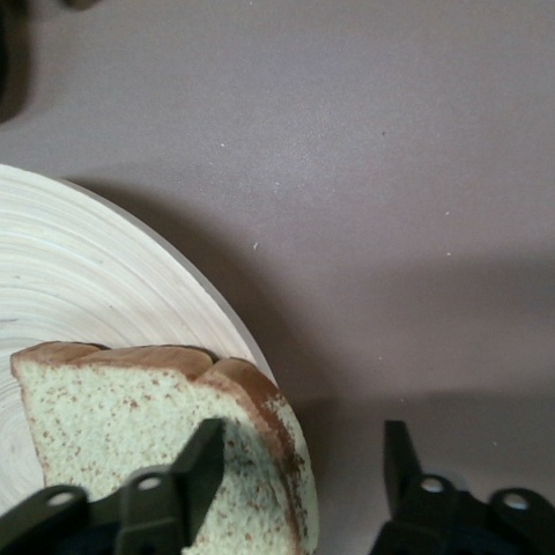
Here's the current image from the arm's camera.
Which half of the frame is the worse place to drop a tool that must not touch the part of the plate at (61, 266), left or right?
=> left
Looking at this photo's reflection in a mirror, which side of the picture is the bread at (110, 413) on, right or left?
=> right
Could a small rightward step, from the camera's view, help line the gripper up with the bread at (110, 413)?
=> no
